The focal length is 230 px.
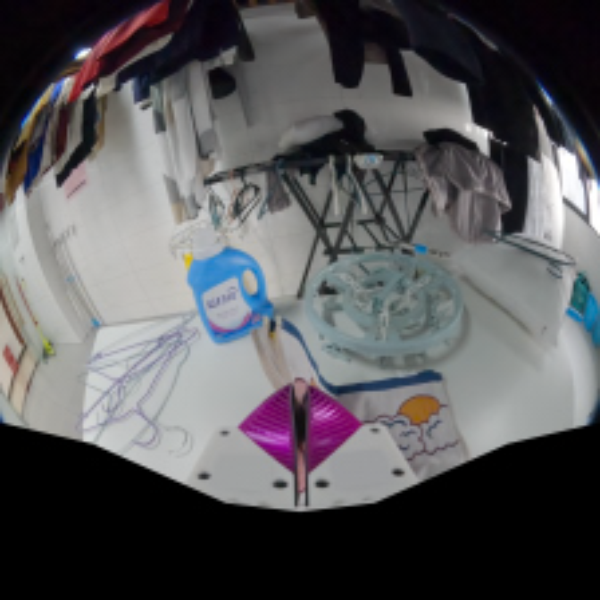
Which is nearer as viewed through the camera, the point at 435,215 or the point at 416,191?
the point at 435,215

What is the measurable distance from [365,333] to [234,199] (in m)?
0.707

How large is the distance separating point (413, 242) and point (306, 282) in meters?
0.901

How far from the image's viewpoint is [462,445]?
204 mm

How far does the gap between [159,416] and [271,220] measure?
56.79 inches

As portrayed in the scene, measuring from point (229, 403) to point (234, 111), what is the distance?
4.880 ft

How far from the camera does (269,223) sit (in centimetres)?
156.4

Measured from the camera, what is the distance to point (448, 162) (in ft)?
2.427

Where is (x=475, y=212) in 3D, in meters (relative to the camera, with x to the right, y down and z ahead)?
(0.856, -0.422, 0.843)

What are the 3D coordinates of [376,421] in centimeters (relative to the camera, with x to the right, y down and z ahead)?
(10.4, 16.8, 27.7)

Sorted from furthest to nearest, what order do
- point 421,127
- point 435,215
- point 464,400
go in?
point 421,127, point 435,215, point 464,400

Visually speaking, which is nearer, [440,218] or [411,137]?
[411,137]

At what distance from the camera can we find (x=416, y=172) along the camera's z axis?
2.783 ft

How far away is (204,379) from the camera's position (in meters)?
0.398

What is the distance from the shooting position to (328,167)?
132.0 centimetres

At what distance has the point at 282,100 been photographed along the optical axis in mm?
1007

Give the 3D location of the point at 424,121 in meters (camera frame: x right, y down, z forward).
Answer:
(0.873, -1.246, 1.089)

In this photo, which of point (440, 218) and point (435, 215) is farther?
point (440, 218)

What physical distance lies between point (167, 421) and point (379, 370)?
0.377 metres

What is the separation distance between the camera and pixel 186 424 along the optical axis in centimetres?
31.5

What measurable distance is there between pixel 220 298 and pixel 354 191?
26.78 inches

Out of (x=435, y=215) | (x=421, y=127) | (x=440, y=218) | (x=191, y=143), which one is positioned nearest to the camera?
(x=191, y=143)

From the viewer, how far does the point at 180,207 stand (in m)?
0.792
